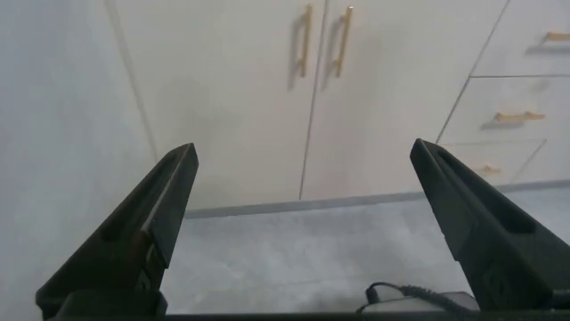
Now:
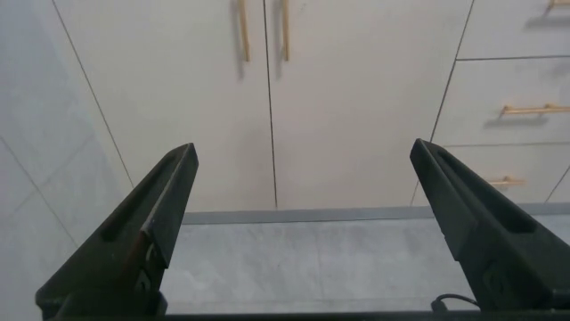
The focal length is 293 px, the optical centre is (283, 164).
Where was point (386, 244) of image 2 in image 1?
[390, 224]
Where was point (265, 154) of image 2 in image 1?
[299, 153]
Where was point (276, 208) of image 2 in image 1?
[300, 198]
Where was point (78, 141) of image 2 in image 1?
[127, 149]
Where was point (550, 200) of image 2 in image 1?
[513, 182]
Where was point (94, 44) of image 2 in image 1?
[150, 52]
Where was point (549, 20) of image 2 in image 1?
[543, 49]
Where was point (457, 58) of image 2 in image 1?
[471, 75]
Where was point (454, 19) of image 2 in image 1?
[476, 44]
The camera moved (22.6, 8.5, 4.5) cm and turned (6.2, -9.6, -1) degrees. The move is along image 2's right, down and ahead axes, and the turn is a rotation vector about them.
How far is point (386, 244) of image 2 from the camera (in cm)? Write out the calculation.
Match in image 1: (390, 224)
Lens distortion: small
With the camera's turn undone = (390, 224) rotated by (-6.2, 9.6, 1) degrees = (453, 267)
Shift in x = 453 - 386 = 67 px
Pixels from centre = 453 - 283 = 170 px
Depth = (focal length · move right - pixels from centre · move ahead) / shift = (293 · 22.6 - 170 · 4.5) / 67 = (6621.8 - 765) / 67 = 5856.8 / 67 = 87.4 cm
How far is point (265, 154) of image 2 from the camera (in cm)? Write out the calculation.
Match in image 1: (299, 153)
Lens distortion: small
With the camera's turn undone = (299, 153) rotated by (-6.2, 9.6, 1) degrees = (349, 186)
Shift in x = 349 - 265 = 84 px
Pixels from centre = 349 - 283 = 66 px
Depth = (focal length · move right - pixels from centre · move ahead) / shift = (293 · 22.6 - 66 · 4.5) / 84 = (6621.8 - 297) / 84 = 6324.8 / 84 = 75.3 cm
